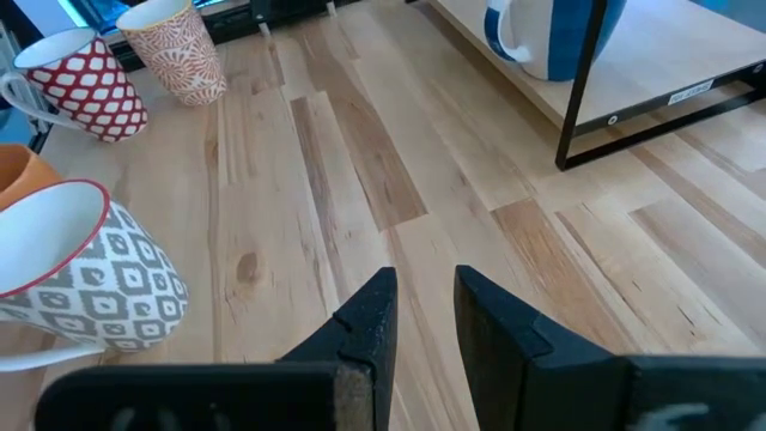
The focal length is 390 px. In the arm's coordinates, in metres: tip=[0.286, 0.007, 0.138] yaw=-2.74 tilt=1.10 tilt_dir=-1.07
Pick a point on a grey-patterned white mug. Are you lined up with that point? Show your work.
Grey-patterned white mug: pixel (93, 287)
Where the gripper would land if lowered vertically: (457, 421)
Offset right in the image: about -0.193 m
Offset up in the image: about 0.056 m
Image right, in the arm's axes = (cos(yaw), sin(yaw)) = (cos(-2.74), sin(-2.74)) = (-0.920, -0.391)
Image up, in the arm's axes = (-sin(yaw), cos(yaw)) = (0.391, -0.920)
Move = offset right * image right + offset up * image up = -0.193 * (-0.920, -0.391) + 0.056 * (0.391, -0.920) = (0.199, 0.024) m
New position = tip + move = (0.286, 0.007) + (0.199, 0.024) = (0.485, 0.031) m
Distance to move = sqrt(0.199^2 + 0.024^2) = 0.200 m
Lined up (within 0.02 m)? 0.200 >= 0.02, so no
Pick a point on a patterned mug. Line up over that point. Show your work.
Patterned mug: pixel (160, 25)
Where the gripper would land if lowered vertically: (457, 421)
Offset right in the image: about -0.261 m
Offset up in the image: about 0.357 m
Image right, in the arm's axes = (cos(yaw), sin(yaw)) = (cos(-2.74), sin(-2.74)) = (-0.920, -0.391)
Image up, in the arm's axes = (-sin(yaw), cos(yaw)) = (0.391, -0.920)
Move = offset right * image right + offset up * image up = -0.261 * (-0.920, -0.391) + 0.357 * (0.391, -0.920) = (0.380, -0.226) m
New position = tip + move = (0.286, 0.007) + (0.380, -0.226) = (0.666, -0.219) m
Distance to move = sqrt(0.380^2 + (-0.226)^2) = 0.442 m
Lined up to begin with (within 0.02 m)? 0.442 >= 0.02, so no
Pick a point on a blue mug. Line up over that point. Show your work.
Blue mug: pixel (548, 22)
Where the gripper would land if lowered vertically: (457, 421)
Offset right in the image: about 0.098 m
Offset up in the image: about 0.231 m
Image right, in the arm's axes = (cos(yaw), sin(yaw)) = (cos(-2.74), sin(-2.74)) = (-0.920, -0.391)
Image up, in the arm's axes = (-sin(yaw), cos(yaw)) = (0.391, -0.920)
Move = offset right * image right + offset up * image up = 0.098 * (-0.920, -0.391) + 0.231 * (0.391, -0.920) = (0.000, -0.251) m
New position = tip + move = (0.286, 0.007) + (0.000, -0.251) = (0.286, -0.244) m
Distance to move = sqrt(0.000^2 + (-0.251)^2) = 0.251 m
Lined up to begin with (within 0.02 m)? 0.251 >= 0.02, so no
